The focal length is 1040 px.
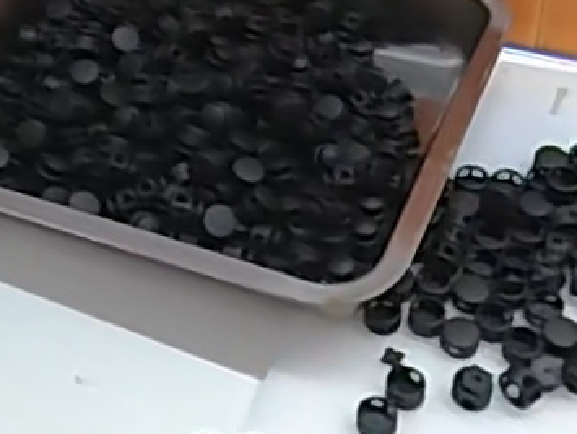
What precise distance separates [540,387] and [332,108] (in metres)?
0.178

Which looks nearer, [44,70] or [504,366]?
[504,366]

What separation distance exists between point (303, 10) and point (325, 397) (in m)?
0.256

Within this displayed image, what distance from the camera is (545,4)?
612mm

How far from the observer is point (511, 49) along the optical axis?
633 millimetres

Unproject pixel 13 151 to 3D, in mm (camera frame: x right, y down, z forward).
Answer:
(-151, -35, 559)

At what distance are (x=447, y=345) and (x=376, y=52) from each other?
199 mm

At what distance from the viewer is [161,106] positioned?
54.7 centimetres

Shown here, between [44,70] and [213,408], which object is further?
[44,70]

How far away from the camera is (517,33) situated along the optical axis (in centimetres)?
63.2

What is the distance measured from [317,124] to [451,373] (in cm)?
14.6

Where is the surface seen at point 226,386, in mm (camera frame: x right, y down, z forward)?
(-29, 77, 485)

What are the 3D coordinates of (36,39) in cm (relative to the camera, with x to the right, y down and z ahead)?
(-15.4, -10.8, 62.0)

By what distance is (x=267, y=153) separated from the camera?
53.0 cm

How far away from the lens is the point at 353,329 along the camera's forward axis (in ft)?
1.608

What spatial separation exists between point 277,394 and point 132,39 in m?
0.225

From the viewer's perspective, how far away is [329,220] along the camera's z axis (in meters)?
0.510

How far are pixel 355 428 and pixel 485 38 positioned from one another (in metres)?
0.219

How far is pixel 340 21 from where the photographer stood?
0.614 m

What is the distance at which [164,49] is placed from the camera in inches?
22.71
